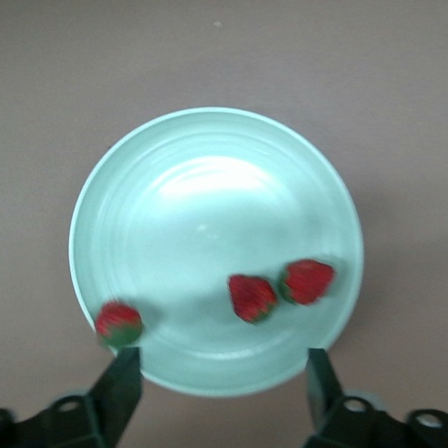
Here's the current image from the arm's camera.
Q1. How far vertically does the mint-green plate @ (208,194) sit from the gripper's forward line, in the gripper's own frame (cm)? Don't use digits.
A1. seven centimetres up

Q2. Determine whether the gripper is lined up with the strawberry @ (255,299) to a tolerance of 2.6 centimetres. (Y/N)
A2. Y

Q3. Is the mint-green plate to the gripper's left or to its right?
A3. left

